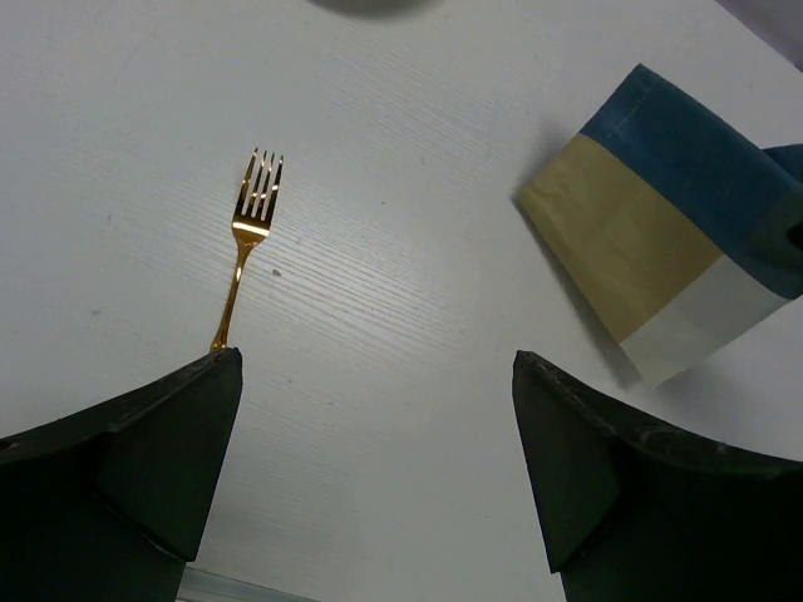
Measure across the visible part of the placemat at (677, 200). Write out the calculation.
Actual size ≈ 20.3 cm
Opposite edges: (606, 101), (762, 319)
Apparent size = √((762 − 606)² + (319 − 101)²) = 268 px
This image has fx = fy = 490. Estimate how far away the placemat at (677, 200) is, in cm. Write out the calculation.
Distance from the camera = focal length × actual size ÷ apparent size = 490 × 20.3 ÷ 268 = 37.1 cm
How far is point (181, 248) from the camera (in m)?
0.341
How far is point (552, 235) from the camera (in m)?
0.420
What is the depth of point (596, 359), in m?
0.450
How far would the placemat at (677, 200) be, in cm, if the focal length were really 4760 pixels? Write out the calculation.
Distance from the camera = focal length × actual size ÷ apparent size = 4760 × 20.3 ÷ 268 = 360.6 cm
